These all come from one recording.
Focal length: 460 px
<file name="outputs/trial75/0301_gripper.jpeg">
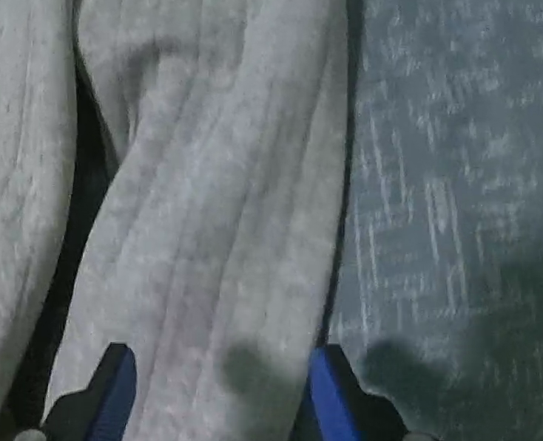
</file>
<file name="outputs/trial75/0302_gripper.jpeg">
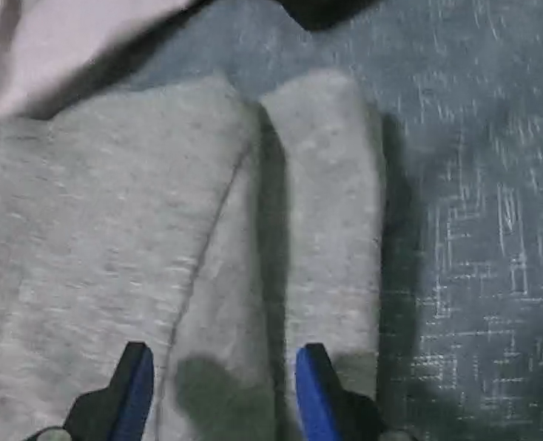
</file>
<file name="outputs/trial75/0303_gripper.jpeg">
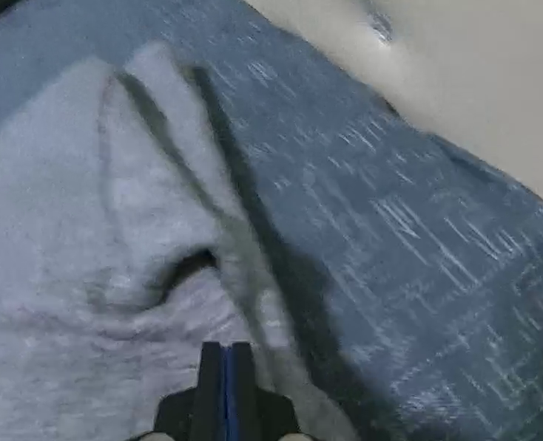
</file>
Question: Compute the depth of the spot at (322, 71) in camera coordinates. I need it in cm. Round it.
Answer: 26 cm.

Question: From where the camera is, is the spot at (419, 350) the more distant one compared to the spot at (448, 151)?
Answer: No.

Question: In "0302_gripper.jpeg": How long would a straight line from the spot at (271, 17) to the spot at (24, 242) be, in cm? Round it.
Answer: 21 cm.

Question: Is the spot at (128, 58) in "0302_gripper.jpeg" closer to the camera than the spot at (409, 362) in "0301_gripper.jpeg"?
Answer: No.

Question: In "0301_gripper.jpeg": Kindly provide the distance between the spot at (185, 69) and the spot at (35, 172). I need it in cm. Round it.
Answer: 8 cm.

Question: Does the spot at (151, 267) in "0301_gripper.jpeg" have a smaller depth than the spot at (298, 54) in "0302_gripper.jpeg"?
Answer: Yes.

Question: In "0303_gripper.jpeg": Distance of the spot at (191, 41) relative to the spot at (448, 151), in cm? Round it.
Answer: 22 cm.

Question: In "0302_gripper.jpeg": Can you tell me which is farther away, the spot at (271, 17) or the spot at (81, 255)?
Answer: The spot at (271, 17).

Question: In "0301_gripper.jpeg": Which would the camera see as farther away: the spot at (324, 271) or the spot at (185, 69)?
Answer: The spot at (185, 69).

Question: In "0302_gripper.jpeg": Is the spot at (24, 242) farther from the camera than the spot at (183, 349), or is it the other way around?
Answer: The spot at (24, 242).

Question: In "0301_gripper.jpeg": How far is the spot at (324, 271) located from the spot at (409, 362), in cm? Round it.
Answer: 4 cm.

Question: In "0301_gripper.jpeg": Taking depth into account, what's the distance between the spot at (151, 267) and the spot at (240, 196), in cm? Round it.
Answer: 4 cm.

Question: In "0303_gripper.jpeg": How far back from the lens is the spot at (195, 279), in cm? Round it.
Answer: 14 cm.

